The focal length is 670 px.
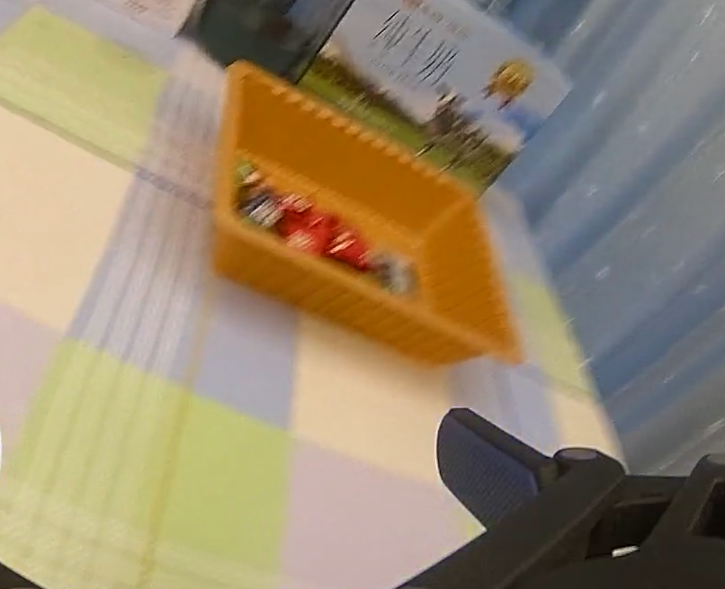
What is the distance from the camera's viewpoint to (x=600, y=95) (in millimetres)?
944

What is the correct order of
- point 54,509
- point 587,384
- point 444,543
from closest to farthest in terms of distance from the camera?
1. point 54,509
2. point 444,543
3. point 587,384

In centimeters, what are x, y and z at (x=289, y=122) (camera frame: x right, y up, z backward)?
(-6.1, 14.9, -56.7)

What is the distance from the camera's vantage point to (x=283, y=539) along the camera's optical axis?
348 mm

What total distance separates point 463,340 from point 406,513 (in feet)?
0.44

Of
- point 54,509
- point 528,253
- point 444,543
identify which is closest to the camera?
point 54,509

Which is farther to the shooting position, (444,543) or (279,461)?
(444,543)

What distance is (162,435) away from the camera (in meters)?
0.34

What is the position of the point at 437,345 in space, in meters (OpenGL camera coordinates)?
(0.059, -0.039, -0.516)

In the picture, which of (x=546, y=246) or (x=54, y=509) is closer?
(x=54, y=509)

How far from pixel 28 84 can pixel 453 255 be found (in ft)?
1.32

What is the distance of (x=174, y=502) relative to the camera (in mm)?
320

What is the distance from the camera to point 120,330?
369mm

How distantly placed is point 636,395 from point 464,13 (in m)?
0.88

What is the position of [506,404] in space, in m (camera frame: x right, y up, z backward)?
(0.132, -0.098, -0.589)

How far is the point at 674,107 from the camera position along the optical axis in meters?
0.92

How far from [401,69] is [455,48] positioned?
0.07 m

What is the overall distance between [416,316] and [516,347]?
11.0 centimetres

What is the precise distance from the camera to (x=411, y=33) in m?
0.69

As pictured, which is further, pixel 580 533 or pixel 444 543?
pixel 444 543

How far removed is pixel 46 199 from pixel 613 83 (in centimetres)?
83.5

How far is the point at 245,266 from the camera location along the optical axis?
0.45m

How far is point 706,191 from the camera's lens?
0.97m
